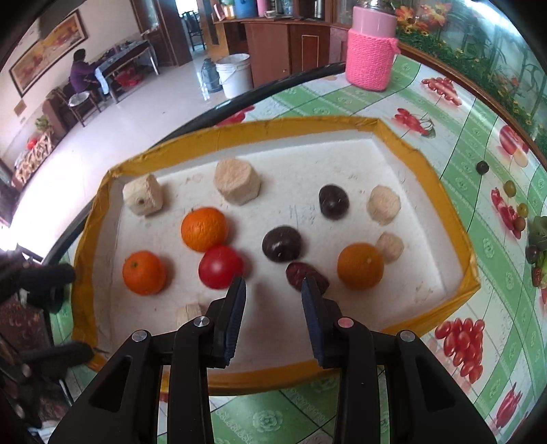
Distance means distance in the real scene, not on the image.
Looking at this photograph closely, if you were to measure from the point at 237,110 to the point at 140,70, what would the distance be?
13.315 feet

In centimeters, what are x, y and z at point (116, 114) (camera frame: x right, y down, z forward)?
(-206.4, -150.4, 192.0)

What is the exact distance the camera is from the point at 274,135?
0.601ft

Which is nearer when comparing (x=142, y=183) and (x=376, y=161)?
(x=142, y=183)

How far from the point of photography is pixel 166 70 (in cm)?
240.9

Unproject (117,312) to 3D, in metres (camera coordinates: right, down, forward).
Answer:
(-0.134, 0.073, 0.134)

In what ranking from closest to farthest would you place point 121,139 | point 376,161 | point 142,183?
point 142,183
point 376,161
point 121,139

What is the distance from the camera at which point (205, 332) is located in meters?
0.071

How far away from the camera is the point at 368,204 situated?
0.160 m

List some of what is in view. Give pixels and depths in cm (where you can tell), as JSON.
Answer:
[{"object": "white foam tray", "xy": [424, 164], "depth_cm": 13.3}, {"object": "knitted sleeve", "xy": [370, 56]}]

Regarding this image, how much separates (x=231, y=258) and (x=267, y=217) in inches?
2.02

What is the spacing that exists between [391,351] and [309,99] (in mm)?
291

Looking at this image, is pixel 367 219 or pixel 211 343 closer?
pixel 211 343

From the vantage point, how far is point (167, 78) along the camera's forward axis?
2.175 metres

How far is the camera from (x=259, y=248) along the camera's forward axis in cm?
15.6

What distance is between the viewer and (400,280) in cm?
13.4

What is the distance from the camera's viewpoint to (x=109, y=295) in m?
0.140
